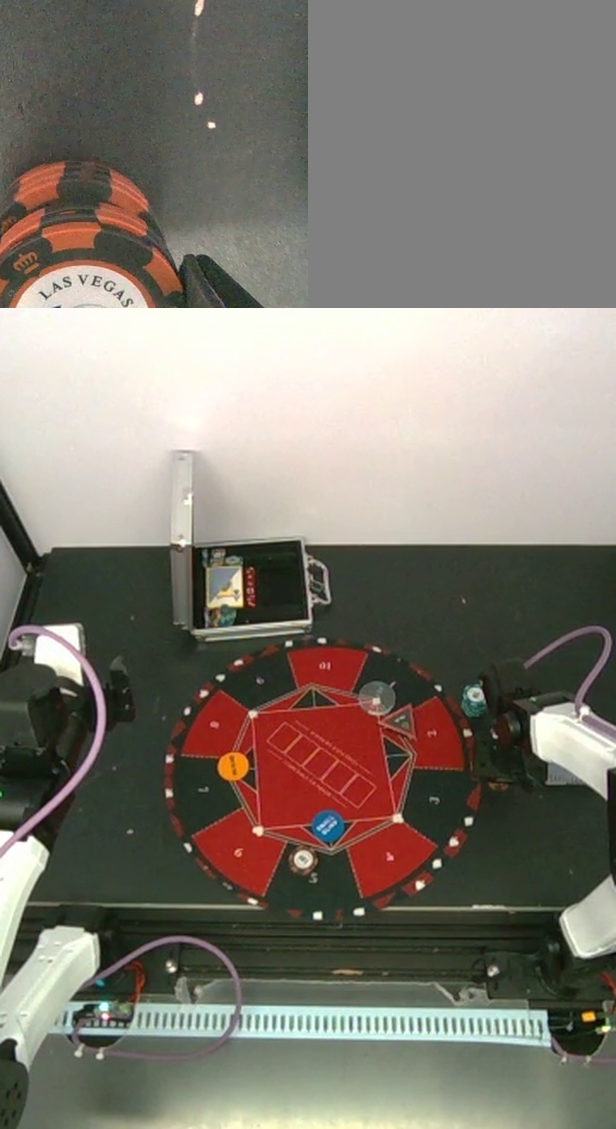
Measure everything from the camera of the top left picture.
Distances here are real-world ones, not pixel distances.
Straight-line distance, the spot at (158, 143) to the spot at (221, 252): 3.2 cm.
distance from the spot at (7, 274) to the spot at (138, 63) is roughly 5.2 cm
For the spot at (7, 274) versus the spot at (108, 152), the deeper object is the spot at (108, 152).
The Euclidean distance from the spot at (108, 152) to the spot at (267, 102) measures 3.8 cm.
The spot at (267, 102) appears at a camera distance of 11.2 cm.
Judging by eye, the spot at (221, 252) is 12.1 cm from the camera.
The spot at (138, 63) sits 10.3 cm from the camera.
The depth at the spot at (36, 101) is 10.0 cm.
